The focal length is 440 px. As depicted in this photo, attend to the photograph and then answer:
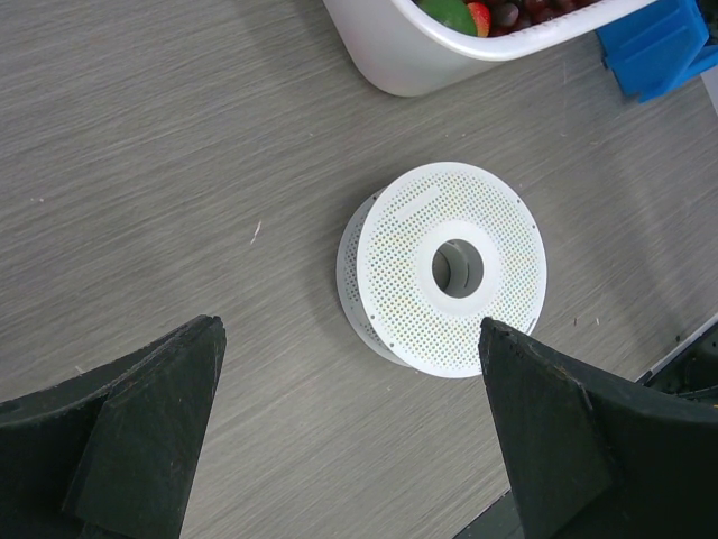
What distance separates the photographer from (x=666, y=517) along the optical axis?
0.06 metres

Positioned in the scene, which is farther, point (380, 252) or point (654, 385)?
point (654, 385)

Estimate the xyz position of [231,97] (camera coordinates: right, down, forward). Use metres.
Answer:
(-0.121, -0.165, 0.414)

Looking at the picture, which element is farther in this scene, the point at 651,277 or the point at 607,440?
the point at 651,277

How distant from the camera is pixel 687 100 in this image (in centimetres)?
61.8

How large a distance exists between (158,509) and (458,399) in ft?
1.34

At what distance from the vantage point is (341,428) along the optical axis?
427 mm

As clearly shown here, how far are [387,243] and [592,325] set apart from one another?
31.5 cm

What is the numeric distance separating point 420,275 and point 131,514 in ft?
1.06

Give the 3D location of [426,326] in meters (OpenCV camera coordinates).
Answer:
(0.059, 0.048, 0.391)

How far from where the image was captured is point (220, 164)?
407 mm

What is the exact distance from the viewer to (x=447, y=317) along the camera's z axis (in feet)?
1.30

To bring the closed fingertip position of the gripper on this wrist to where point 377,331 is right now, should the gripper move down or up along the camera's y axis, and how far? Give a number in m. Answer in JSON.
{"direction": "down", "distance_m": 0.033}

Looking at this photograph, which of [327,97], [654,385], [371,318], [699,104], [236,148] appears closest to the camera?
[371,318]

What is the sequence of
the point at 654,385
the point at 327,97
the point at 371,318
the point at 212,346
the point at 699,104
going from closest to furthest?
the point at 212,346
the point at 371,318
the point at 327,97
the point at 654,385
the point at 699,104

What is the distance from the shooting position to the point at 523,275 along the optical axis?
42.6 cm

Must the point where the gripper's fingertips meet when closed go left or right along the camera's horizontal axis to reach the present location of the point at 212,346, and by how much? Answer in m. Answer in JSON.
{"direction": "left", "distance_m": 0.043}

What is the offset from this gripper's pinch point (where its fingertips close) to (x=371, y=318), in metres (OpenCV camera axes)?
(0.013, 0.021, 0.226)

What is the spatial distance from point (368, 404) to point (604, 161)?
427 mm

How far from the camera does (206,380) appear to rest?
0.13 m

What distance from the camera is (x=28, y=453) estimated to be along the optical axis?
0.06m

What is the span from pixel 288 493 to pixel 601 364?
0.40 metres

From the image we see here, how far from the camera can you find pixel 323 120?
44.2 cm

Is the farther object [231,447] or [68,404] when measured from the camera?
[231,447]

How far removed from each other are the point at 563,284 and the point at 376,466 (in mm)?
303

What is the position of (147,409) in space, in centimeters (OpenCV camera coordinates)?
(-4.6, 3.0, 9.5)

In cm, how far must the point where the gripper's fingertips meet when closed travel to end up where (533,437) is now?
6.7
